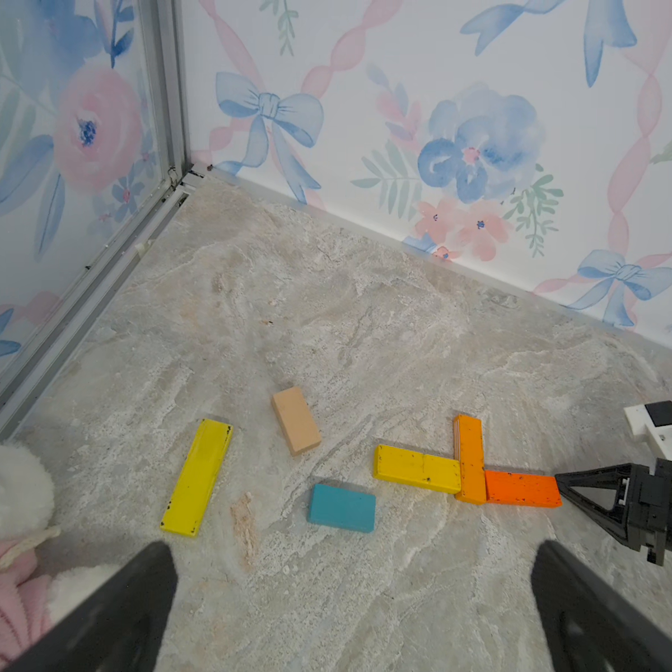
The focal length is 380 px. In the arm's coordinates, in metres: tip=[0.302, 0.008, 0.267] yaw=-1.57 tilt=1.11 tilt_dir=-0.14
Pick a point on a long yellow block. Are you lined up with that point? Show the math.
Long yellow block: pixel (197, 475)
Where the gripper would land if lowered vertically: (264, 605)
Error right in the picture ≈ -0.068 m
Error up in the picture ≈ 0.084 m
Picture right, in the arm's axes = (cos(yaw), sin(yaw)) = (cos(-1.57), sin(-1.57)) = (0.001, -1.000)
Picture up, in the arm's axes = (-sin(yaw), cos(yaw)) = (1.000, 0.001)
Move = error right * picture right + error up * picture up = -0.068 * (0.001, -1.000) + 0.084 * (1.000, 0.001) = (0.084, 0.068) m
New position = tip + move = (0.302, 0.008) + (0.084, 0.068) = (0.386, 0.076) m
Distance to move = sqrt(0.084^2 + 0.068^2) = 0.108 m
Lined up (within 0.02 m)? 0.108 >= 0.02, so no
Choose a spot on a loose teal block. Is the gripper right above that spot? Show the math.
Loose teal block: pixel (341, 508)
Where the gripper would land if lowered vertically: (264, 605)
Error right in the picture ≈ 0.056 m
Error up in the picture ≈ 0.067 m
Picture right, in the arm's axes = (cos(yaw), sin(yaw)) = (cos(-1.57), sin(-1.57)) = (0.001, -1.000)
Picture up, in the arm's axes = (-sin(yaw), cos(yaw)) = (1.000, 0.001)
Move = error right * picture right + error up * picture up = 0.056 * (0.001, -1.000) + 0.067 * (1.000, 0.001) = (0.067, -0.056) m
New position = tip + move = (0.302, 0.008) + (0.067, -0.056) = (0.369, -0.048) m
Distance to move = sqrt(0.067^2 + (-0.056)^2) = 0.087 m
Lined up (within 0.02 m)? 0.087 >= 0.02, so no
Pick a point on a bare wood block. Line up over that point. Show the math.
Bare wood block: pixel (295, 421)
Where the gripper would land if lowered vertically: (264, 605)
Error right in the picture ≈ 0.009 m
Error up in the picture ≈ 0.138 m
Picture right, in the arm's axes = (cos(yaw), sin(yaw)) = (cos(-1.57), sin(-1.57)) = (0.001, -1.000)
Picture up, in the arm's axes = (-sin(yaw), cos(yaw)) = (1.000, 0.001)
Move = error right * picture right + error up * picture up = 0.009 * (0.001, -1.000) + 0.138 * (1.000, 0.001) = (0.138, -0.009) m
New position = tip + move = (0.302, 0.008) + (0.138, -0.009) = (0.440, -0.001) m
Distance to move = sqrt(0.138^2 + (-0.009)^2) = 0.138 m
Lined up already (within 0.02 m)? 0.138 >= 0.02, so no
